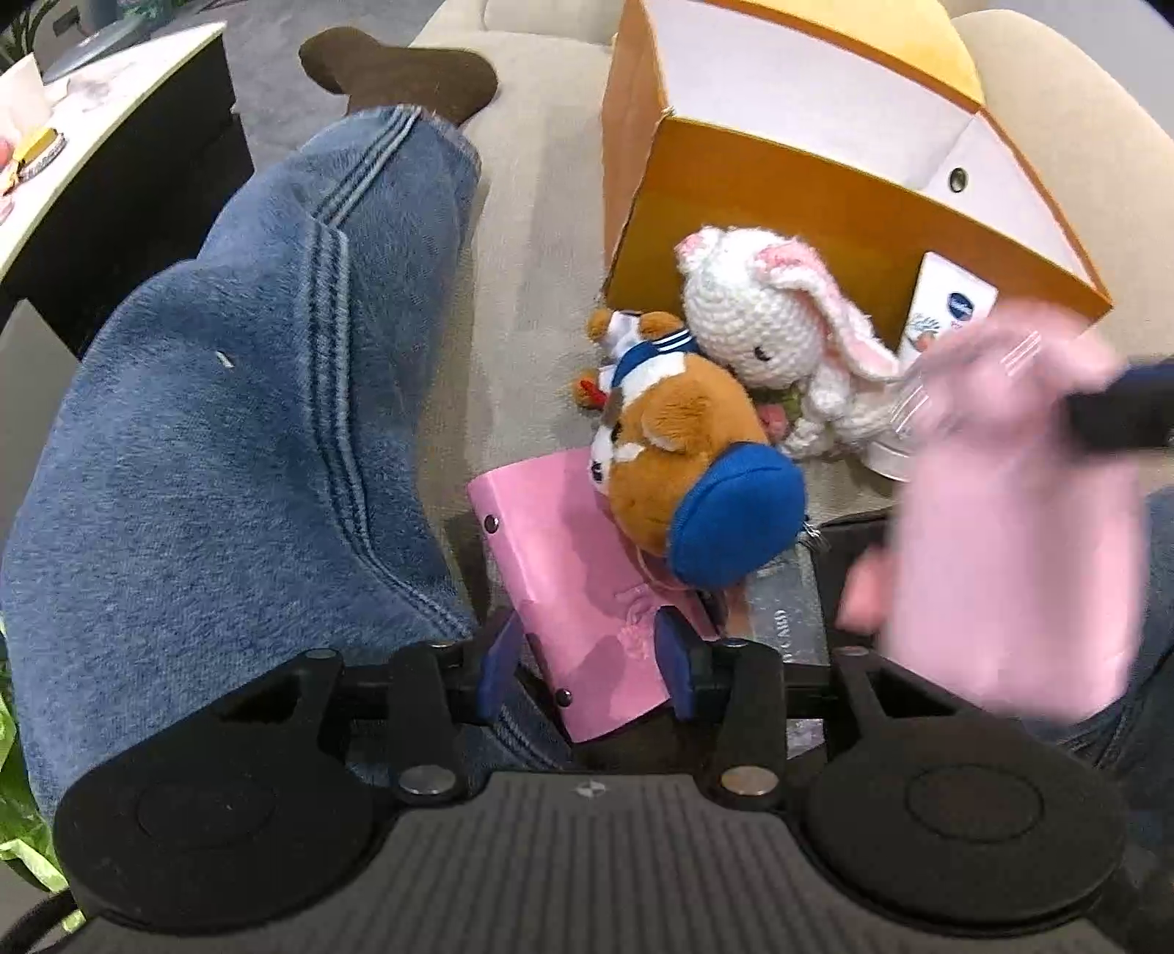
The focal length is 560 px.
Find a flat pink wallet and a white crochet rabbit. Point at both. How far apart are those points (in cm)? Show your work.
Flat pink wallet: pixel (580, 588), depth: about 19.0 cm
White crochet rabbit: pixel (764, 323), depth: about 17.3 cm
Gap across the image: about 10.8 cm
Depth gap = 19.0 - 17.3 = 1.7 cm
Distance = sqrt(gap across the image^2 + depth gap^2) = sqrt(10.8^2 + 1.7^2) = 10.9 cm
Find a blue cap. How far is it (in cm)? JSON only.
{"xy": [739, 516], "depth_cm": 14.9}
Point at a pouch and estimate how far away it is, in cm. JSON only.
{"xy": [1013, 514], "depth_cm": 12.9}
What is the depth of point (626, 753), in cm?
19.0
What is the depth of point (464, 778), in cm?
6.3
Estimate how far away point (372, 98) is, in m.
0.265
